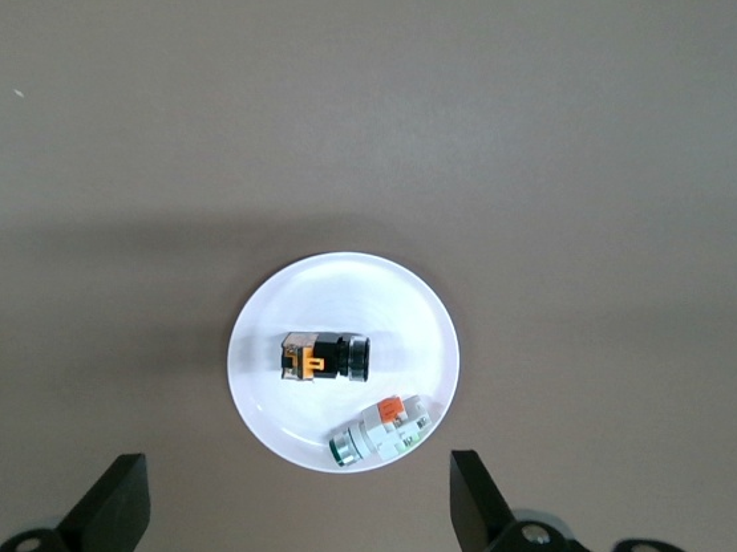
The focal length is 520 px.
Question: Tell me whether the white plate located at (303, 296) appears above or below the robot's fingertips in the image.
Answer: above

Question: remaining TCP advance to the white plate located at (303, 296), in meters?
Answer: 0.252

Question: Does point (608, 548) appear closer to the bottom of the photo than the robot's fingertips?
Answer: yes

